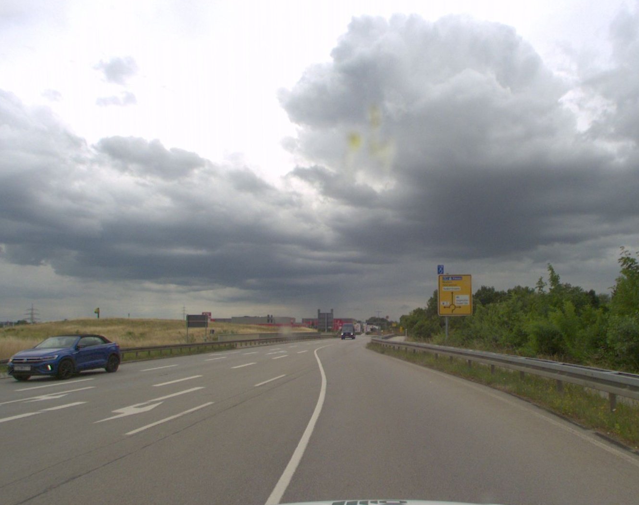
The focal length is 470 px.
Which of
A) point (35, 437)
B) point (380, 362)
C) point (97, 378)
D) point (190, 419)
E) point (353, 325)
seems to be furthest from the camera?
point (353, 325)

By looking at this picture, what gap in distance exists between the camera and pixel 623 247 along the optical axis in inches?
540

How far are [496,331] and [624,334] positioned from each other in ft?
39.5

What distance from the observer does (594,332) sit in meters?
15.3

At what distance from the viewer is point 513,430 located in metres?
6.27

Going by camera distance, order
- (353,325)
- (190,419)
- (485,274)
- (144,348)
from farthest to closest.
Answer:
(353,325), (485,274), (144,348), (190,419)

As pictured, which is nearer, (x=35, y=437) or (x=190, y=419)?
(x=35, y=437)

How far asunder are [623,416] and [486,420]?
2.05 meters

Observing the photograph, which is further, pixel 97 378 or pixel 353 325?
pixel 353 325

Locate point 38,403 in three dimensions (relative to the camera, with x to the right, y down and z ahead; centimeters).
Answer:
(-623, 337, 1071)

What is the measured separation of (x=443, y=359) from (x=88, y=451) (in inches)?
553

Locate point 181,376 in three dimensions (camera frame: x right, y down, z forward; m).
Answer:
(-4.64, 4.20, 15.93)

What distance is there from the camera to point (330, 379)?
1364cm

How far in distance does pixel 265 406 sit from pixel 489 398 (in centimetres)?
463

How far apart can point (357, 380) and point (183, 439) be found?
7.31m

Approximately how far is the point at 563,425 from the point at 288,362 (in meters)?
16.6

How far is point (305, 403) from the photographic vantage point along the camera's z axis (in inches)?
368

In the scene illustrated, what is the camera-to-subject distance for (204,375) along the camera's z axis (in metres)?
16.3

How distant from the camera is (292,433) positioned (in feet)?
21.7

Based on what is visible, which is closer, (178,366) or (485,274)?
(178,366)

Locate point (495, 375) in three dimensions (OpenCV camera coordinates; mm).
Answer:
(4630, 3174, 11569)

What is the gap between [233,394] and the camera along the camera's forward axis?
11008 millimetres

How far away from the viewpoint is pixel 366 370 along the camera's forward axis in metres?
16.1
